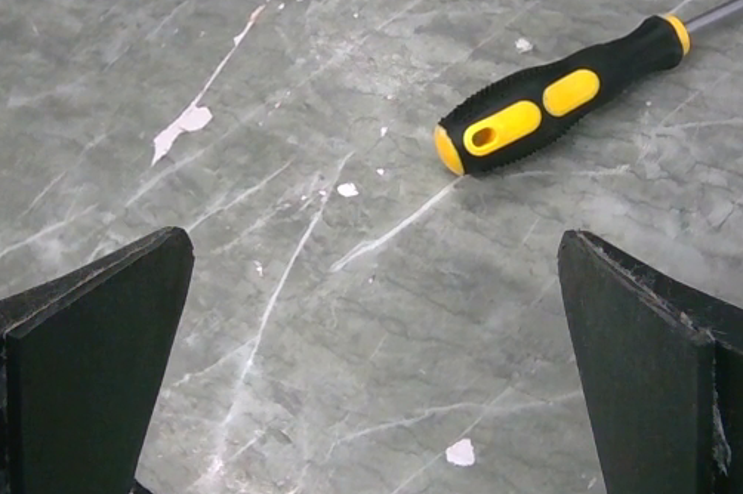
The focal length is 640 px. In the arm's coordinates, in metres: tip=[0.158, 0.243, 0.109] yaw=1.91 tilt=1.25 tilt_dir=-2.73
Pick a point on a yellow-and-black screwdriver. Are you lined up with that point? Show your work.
Yellow-and-black screwdriver: at (515, 116)
Where the gripper would land if lowered vertically: (439, 308)
Error right in the picture ≈ 0.034 m
Error up in the picture ≈ 0.062 m
Picture right, in the arm's axes = (cos(yaw), sin(yaw)) = (cos(1.91), sin(1.91)) = (-0.333, 0.943)
Picture up, in the arm's axes = (-sin(yaw), cos(yaw)) = (-0.943, -0.333)
Move = error right × picture right + error up × picture up = 0.034 × (-0.333, 0.943) + 0.062 × (-0.943, -0.333) = (-0.070, 0.011) m
New position = tip + move = (0.158, 0.243) + (-0.070, 0.011) = (0.088, 0.254) m
Distance to move = √((-0.070)² + 0.011²) = 0.071 m
Lined up (within 0.02 m)? 0.071 ≥ 0.02, so no
